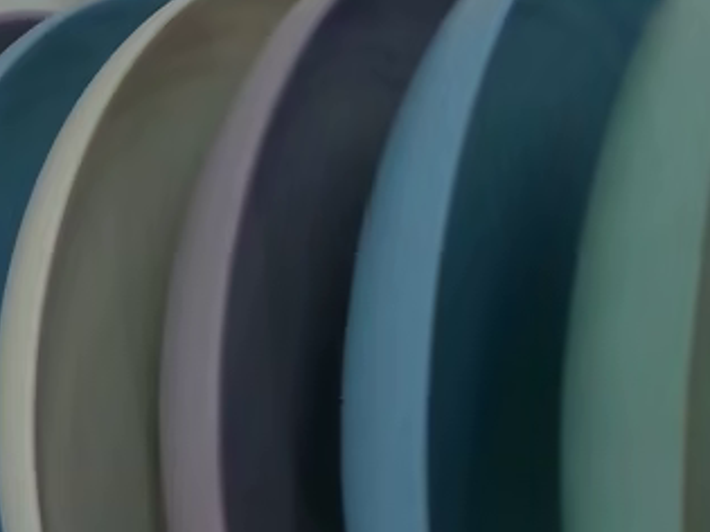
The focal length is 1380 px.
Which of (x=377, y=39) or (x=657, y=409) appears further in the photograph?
(x=377, y=39)

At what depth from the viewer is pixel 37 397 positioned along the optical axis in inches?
9.95

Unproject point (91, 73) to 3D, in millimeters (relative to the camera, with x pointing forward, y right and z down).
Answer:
(317, -60, -44)

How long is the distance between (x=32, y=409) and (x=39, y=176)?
5.1cm

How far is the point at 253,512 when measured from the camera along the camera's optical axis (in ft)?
0.785

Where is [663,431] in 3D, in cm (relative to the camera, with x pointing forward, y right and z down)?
(19.5, 4.3, 2.3)

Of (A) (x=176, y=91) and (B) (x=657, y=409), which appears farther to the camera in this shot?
(A) (x=176, y=91)

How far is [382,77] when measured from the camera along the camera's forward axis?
0.926ft

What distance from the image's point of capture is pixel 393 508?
0.218 meters

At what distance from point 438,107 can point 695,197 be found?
0.053 meters

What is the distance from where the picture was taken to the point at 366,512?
0.734ft

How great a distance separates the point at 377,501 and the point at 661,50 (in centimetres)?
8.2

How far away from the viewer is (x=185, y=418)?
239mm

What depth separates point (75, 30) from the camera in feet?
1.030

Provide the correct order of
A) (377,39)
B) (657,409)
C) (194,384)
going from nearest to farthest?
(657,409)
(194,384)
(377,39)

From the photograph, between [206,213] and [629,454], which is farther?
[206,213]

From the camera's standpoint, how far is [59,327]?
261mm

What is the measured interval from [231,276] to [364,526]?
1.97 inches

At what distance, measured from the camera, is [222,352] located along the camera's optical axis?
23.7cm

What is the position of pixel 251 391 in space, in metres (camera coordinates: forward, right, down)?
(0.241, -0.018, 0.022)

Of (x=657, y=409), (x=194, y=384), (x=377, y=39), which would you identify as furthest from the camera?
(x=377, y=39)

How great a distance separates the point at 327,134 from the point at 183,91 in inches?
1.71

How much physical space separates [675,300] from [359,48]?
0.341 feet
